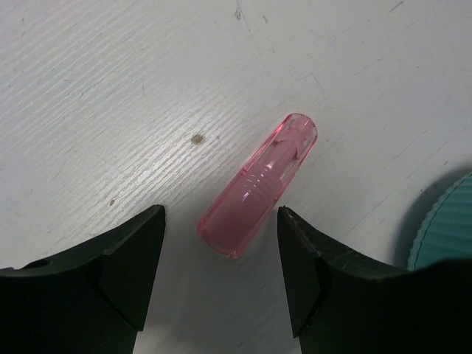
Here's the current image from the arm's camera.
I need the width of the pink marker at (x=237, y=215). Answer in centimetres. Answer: 2.4 cm
